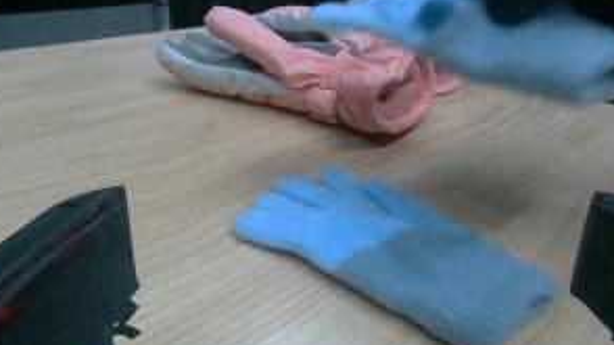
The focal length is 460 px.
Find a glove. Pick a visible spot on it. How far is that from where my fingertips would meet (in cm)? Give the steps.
Where the fingertips would meet: at (349, 220), depth ≈ 11.4 cm
Glove: at (339, 220), depth ≈ 20.9 cm
Forward = object depth - fingertip depth = 20.9 - 11.4 = 9.5 cm
Right of the fingertips ≈ 0.3 cm
Down from the fingertips ≈ 0.6 cm
Total distance = √(forward² + right² + down²) = √(9.5² + 0.3² + 0.6²) = 9.5 cm
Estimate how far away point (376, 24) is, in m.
0.19
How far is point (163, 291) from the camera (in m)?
0.18
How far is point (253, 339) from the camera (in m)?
0.16
